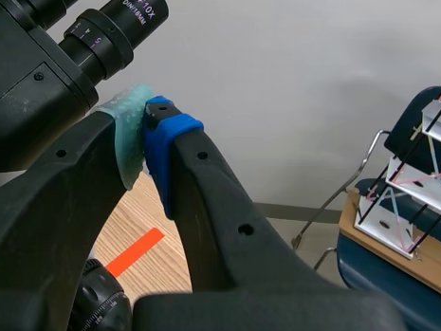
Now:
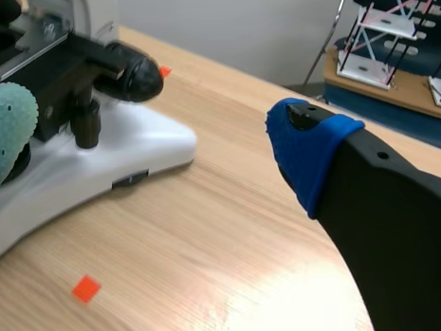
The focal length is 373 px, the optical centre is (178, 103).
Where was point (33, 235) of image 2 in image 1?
out of view
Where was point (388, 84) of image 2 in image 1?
[411, 253]
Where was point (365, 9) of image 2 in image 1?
[397, 164]
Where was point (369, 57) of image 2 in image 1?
[393, 212]
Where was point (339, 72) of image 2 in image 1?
[358, 225]
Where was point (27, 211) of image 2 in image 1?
out of view
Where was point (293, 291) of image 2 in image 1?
out of view
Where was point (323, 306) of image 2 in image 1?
out of view
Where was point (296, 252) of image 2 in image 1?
out of view
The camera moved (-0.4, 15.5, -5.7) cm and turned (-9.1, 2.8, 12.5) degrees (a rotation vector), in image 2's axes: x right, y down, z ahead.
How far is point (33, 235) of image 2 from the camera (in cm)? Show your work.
In image 1: out of view, so can't triangulate
Depth ≈ 36.0 cm
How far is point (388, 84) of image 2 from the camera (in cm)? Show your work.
In image 1: (411, 253)
Lens distortion: small
Corrected for the turn = (411, 253) rotated by (9.1, -2.8, -12.5) degrees = (397, 138)
Shift in y = 138 − 84 = 54 px
Pixels from centre = 138 − 103 = 35 px
Depth = (focal length × move down − pixels from centre × move ahead) / shift = (373 × 15.5 − 35 × (-5.7)) / 54 = (5781.5 − (-199.5)) / 54 = 5981 / 54 = 110.8 cm
